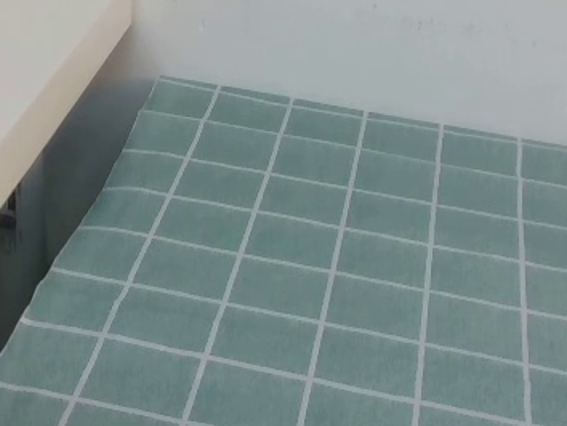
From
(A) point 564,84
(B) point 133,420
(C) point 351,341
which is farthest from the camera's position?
(A) point 564,84

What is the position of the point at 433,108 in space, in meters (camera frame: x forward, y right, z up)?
(0.615, 0.092, 0.064)

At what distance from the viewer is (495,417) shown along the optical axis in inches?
16.45

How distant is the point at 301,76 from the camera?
616mm

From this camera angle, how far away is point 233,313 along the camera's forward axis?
454 mm

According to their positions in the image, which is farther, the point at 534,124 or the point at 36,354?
the point at 534,124

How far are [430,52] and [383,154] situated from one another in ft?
0.223

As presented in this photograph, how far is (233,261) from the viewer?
1.592 feet

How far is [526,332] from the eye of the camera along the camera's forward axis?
46.6 centimetres

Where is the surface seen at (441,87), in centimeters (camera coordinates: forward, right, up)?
(60.7, 9.6, 7.6)

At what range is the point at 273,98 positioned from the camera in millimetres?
622

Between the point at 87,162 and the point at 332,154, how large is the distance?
0.192m

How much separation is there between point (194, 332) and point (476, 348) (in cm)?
13.1

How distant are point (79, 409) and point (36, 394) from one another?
0.065 feet

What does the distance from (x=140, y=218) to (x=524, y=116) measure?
25.1 cm

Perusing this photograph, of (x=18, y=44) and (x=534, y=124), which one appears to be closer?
(x=18, y=44)

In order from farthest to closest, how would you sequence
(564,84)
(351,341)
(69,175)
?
1. (69,175)
2. (564,84)
3. (351,341)

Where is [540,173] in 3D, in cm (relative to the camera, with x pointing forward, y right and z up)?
(58.5, 15.0, 2.2)

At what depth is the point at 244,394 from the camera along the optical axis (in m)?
0.411

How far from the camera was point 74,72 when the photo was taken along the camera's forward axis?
1.706 ft

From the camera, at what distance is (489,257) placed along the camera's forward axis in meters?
0.512

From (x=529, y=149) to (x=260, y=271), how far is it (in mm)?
213

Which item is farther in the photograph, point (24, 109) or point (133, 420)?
point (24, 109)
